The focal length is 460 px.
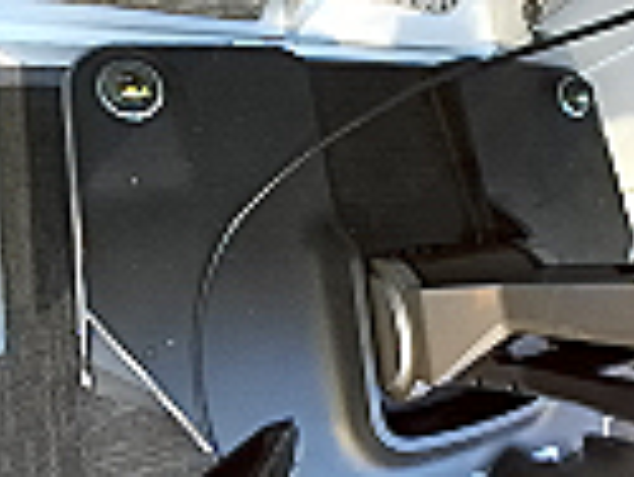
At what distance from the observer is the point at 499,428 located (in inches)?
17.48

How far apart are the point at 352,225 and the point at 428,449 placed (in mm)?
233

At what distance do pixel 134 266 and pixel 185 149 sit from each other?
115mm

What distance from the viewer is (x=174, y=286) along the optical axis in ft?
1.307

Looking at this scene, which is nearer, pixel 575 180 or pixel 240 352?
pixel 240 352

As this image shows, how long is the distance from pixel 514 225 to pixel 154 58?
418mm

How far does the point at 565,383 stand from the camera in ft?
0.834

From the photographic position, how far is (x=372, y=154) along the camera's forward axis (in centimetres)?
52.4

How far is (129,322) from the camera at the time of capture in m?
0.383

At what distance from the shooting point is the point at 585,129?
59.2 cm

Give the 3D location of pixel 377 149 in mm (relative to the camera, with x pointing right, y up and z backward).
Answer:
(72, 103, -528)

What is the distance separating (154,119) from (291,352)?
24.3 cm

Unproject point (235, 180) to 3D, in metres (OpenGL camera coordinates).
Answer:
(-0.075, 0.054, -0.435)

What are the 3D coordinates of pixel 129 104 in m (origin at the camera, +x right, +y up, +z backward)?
(-0.163, 0.117, -0.415)

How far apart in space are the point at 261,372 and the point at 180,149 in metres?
0.213

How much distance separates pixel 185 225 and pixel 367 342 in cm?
19.1

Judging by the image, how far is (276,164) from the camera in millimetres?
450

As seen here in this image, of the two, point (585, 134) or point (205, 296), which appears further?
point (585, 134)

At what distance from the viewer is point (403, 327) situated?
13.97 inches

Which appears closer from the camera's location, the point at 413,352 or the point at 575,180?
the point at 413,352

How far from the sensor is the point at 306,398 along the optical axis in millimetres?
401
